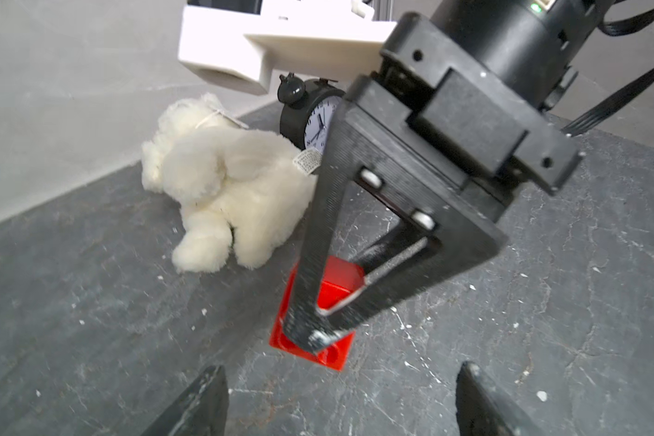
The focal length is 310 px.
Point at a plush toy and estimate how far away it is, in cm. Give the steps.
Pixel: (229, 175)
Opposite edges: (174, 265), (252, 129)
Apparent size = √((252 - 174)² + (265 - 129)²) = 157 px
Real size ≈ 13.8 cm
Depth = focal length × real size / apparent size = 310 × 13.8 / 157 = 27.2 cm
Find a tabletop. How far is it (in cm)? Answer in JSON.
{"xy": [41, 329], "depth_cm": 29.2}
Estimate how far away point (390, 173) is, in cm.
9.8
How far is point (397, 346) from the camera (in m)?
0.277
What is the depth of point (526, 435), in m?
0.065
